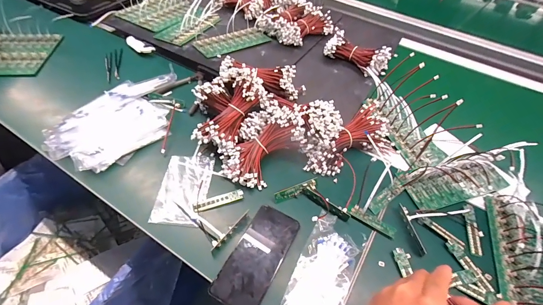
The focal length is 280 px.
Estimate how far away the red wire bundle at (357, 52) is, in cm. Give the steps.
Endpoints: (325, 43), (388, 66)
Actual span: about 17.1 cm
Apparent span = sqrt((388 - 325)^2 + (66 - 43)^2) = 67 px
Distance from the camera = focal length * actual span / apparent span = 280 * 17.1 / 67 = 71.5 cm
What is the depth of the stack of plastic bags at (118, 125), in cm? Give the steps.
Endpoints: (49, 156), (177, 75)
Actual span: about 31.3 cm
Apparent span = sqrt((177 - 49)^2 + (156 - 75)^2) = 151 px
Distance from the camera = focal length * actual span / apparent span = 280 * 31.3 / 151 = 58.0 cm
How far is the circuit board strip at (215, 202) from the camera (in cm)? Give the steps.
Endpoints: (193, 208), (243, 192)
Actual span: about 8.8 cm
Apparent span = sqrt((243 - 193)^2 + (208 - 192)^2) = 52 px
Distance from the camera = focal length * actual span / apparent span = 280 * 8.8 / 52 = 47.4 cm
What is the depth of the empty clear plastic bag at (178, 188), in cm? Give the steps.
Endpoints: (200, 152), (174, 224)
Actual span: about 13.3 cm
Apparent span = sqrt((200 - 174)^2 + (224 - 152)^2) = 77 px
Distance from the camera = focal length * actual span / apparent span = 280 * 13.3 / 77 = 48.4 cm
